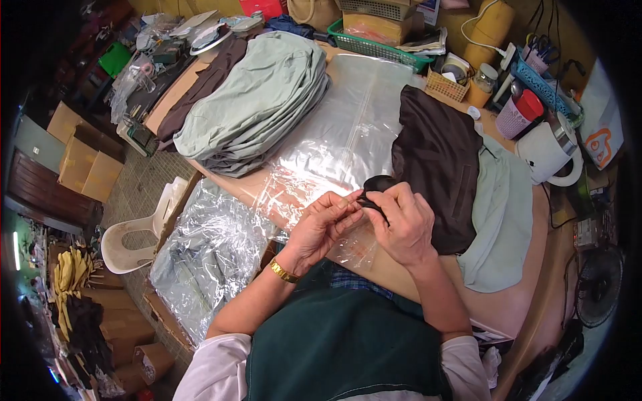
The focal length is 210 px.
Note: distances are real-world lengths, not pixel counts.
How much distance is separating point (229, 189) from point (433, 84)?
0.620 m

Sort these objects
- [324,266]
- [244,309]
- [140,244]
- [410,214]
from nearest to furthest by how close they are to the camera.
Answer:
[410,214]
[244,309]
[324,266]
[140,244]

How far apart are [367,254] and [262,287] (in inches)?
7.65

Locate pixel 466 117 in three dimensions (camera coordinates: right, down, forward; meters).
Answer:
(0.375, -0.219, 0.383)

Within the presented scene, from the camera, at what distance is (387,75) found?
469mm

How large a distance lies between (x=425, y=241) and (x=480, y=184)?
270 millimetres

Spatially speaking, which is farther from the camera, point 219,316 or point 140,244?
point 140,244

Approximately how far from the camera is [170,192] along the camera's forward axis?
911 millimetres

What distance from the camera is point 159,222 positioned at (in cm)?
87.6

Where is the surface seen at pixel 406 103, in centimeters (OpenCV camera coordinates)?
(21.6, -24.5, 42.6)

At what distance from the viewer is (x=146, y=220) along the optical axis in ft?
2.635

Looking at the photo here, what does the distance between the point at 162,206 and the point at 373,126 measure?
44.16 inches

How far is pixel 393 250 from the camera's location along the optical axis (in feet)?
0.865

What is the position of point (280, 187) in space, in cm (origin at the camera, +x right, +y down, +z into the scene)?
(-7.8, -3.4, 41.6)

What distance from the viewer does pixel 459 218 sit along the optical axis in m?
0.352

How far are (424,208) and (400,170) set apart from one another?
0.390 feet

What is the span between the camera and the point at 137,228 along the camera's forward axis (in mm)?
755

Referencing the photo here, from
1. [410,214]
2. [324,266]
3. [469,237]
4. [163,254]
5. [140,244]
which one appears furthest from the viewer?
[140,244]

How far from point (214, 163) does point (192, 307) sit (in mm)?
494

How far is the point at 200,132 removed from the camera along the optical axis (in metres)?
0.397

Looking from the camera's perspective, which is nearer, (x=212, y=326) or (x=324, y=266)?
(x=212, y=326)

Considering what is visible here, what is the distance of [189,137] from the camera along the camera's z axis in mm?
392

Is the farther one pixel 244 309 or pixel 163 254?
pixel 163 254
